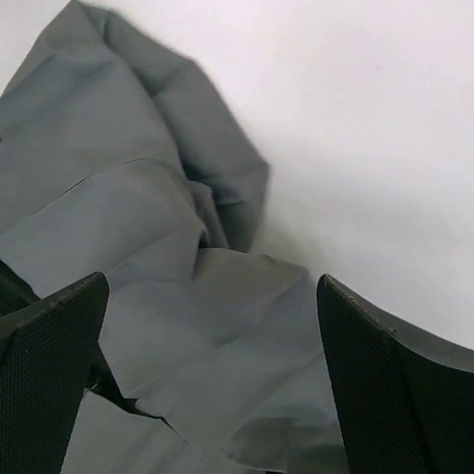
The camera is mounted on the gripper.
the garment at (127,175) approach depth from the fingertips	98 millimetres.
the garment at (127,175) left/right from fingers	54 millimetres to the left.
